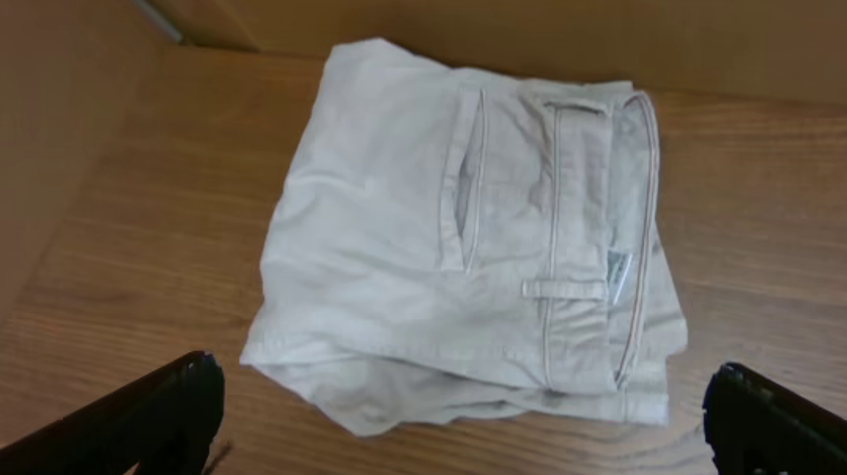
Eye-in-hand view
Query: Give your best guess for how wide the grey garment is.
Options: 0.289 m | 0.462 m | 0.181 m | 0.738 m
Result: 0.289 m
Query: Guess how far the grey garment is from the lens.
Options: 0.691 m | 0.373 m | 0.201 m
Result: 0.373 m
